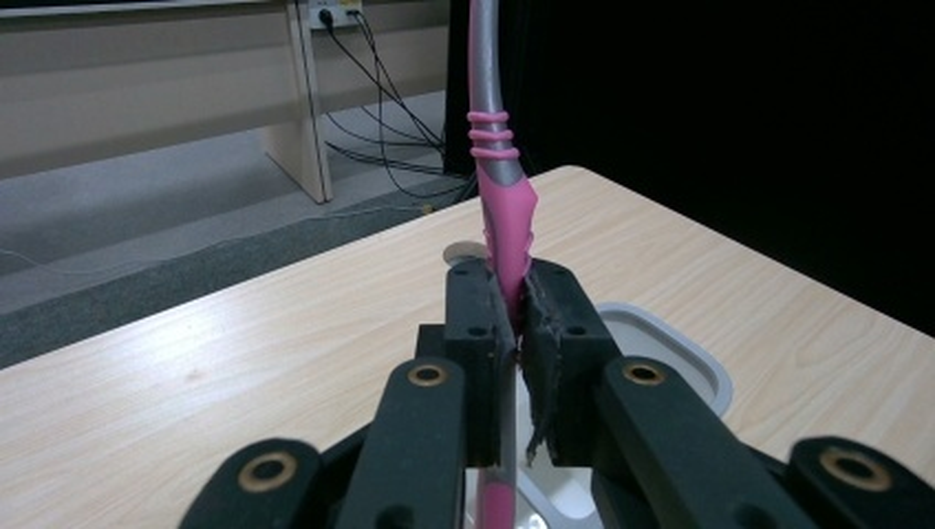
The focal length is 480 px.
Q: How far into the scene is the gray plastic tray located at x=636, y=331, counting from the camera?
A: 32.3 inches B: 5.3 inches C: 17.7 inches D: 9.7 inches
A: D
